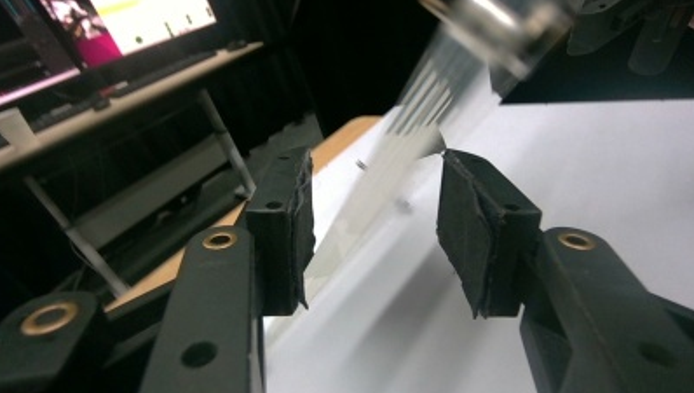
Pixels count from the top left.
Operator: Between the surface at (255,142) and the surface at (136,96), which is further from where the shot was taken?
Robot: surface at (255,142)
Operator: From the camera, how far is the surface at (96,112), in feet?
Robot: 4.1
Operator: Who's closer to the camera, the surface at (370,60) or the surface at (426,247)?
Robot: surface at (426,247)
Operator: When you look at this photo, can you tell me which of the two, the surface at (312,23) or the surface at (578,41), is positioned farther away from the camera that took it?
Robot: surface at (312,23)
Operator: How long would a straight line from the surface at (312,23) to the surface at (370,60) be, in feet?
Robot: 0.8
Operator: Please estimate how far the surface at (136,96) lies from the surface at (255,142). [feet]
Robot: 4.4
